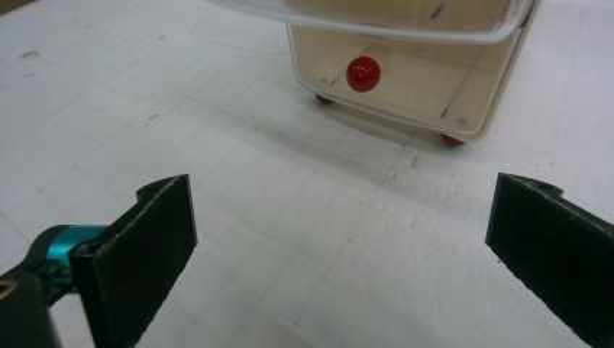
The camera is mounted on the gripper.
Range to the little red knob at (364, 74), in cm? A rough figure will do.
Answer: approximately 15 centimeters
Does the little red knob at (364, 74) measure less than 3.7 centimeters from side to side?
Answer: yep
